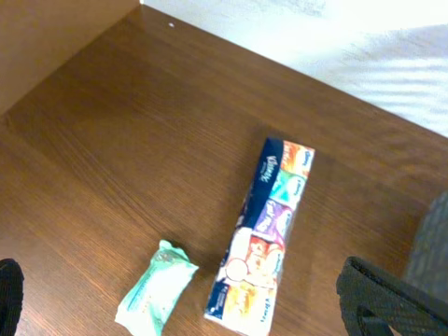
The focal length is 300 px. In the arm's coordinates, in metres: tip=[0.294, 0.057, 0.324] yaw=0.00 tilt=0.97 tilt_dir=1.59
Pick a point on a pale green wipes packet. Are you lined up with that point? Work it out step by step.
Pale green wipes packet: pixel (147, 306)
Where the gripper would land if lowered straight down: (196, 325)
Offset right in the picture ≈ -0.061 m
Offset up in the picture ≈ 0.019 m
Picture right, in the arm's axes = (cos(yaw), sin(yaw)) = (cos(0.00), sin(0.00)) = (1.000, 0.000)
Picture up, in the arm's axes = (-sin(yaw), cos(yaw)) = (0.000, 1.000)
Move = offset right × picture right + offset up × picture up = -0.061 × (1.000, 0.000) + 0.019 × (0.000, 1.000) = (-0.061, 0.019) m
Goal = tip + move = (0.294, 0.057) + (-0.061, 0.019) = (0.233, 0.076) m
Distance to move = √((-0.061)² + 0.019²) = 0.064 m
Lined up (within 0.02 m)? 0.064 ≥ 0.02, so no
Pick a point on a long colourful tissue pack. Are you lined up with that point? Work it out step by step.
Long colourful tissue pack: pixel (242, 299)
Where the gripper would land if lowered straight down: (196, 325)
Offset right in the picture ≈ 0.053 m
Offset up in the picture ≈ 0.025 m
Picture right, in the arm's axes = (cos(yaw), sin(yaw)) = (cos(0.00), sin(0.00)) = (1.000, 0.000)
Picture up, in the arm's axes = (-sin(yaw), cos(yaw)) = (0.000, 1.000)
Move = offset right × picture right + offset up × picture up = 0.053 × (1.000, 0.000) + 0.025 × (0.000, 1.000) = (0.053, 0.025) m
Goal = tip + move = (0.294, 0.057) + (0.053, 0.025) = (0.347, 0.082) m
Distance to move = √(0.053² + 0.025²) = 0.059 m
Lined up (within 0.02 m)? 0.059 ≥ 0.02, so no
